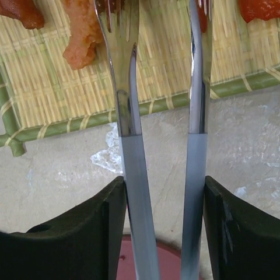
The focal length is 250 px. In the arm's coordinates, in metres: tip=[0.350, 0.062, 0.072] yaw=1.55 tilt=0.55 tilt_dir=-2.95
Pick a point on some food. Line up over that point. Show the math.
Food: at (82, 43)
Where the gripper would land: (174, 155)
Offset right in the picture: about -0.056 m
Offset up in the picture: about 0.083 m
Picture right, in the arm's axes = (cos(yaw), sin(yaw)) = (cos(1.55), sin(1.55)) = (0.021, 1.000)
Picture up, in the arm's axes = (-sin(yaw), cos(yaw)) = (-1.000, 0.021)
Move = offset right * picture right + offset up * picture up = -0.056 * (0.021, 1.000) + 0.083 * (-1.000, 0.021) = (-0.084, -0.054) m
New position = tip + move = (0.350, 0.062) + (-0.084, -0.054) = (0.266, 0.008) m
Distance to move = sqrt((-0.084)^2 + (-0.054)^2) = 0.100 m
Lined up before the move (within 0.02 m)? 0.100 >= 0.02, so no
